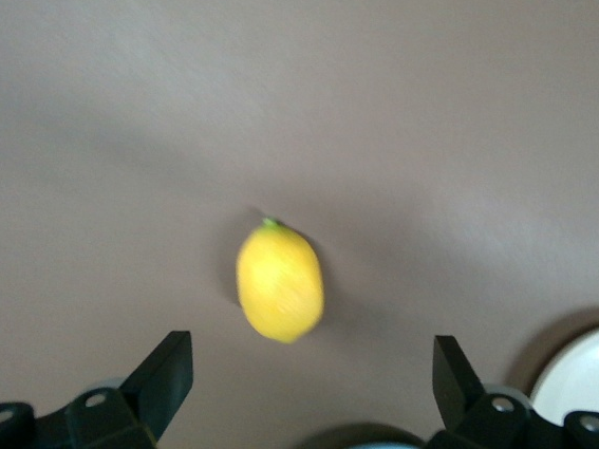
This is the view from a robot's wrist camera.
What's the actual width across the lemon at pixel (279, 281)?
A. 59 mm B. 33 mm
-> A
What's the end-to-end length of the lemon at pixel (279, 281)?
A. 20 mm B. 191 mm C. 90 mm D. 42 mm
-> C
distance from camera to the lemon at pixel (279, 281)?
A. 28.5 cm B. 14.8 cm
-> A
